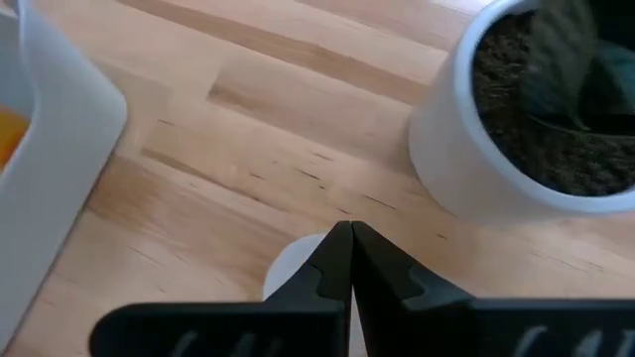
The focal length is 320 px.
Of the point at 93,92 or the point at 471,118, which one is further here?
the point at 93,92

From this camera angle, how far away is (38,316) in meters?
0.18

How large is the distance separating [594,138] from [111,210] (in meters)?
0.25

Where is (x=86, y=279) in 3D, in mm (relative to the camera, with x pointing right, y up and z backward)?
(-135, -57, -180)

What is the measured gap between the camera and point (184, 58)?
8.21 inches

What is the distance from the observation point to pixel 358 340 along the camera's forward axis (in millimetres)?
171

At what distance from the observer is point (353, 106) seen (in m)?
0.20

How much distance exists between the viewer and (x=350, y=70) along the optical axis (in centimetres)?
20.4

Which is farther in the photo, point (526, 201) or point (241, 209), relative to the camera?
point (241, 209)

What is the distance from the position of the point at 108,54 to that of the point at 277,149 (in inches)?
5.21

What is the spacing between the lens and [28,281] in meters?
0.17

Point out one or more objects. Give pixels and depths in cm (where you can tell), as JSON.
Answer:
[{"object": "pot", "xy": [516, 129], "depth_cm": 13.0}, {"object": "white cap", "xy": [291, 270]}]

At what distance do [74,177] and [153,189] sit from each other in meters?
0.04

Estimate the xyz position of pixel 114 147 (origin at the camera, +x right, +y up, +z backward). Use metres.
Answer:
(-0.130, 0.020, -0.197)

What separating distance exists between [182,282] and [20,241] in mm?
76

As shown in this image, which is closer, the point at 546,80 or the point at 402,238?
the point at 546,80

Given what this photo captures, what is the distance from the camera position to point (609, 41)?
84 millimetres

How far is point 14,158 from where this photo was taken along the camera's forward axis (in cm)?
13.5
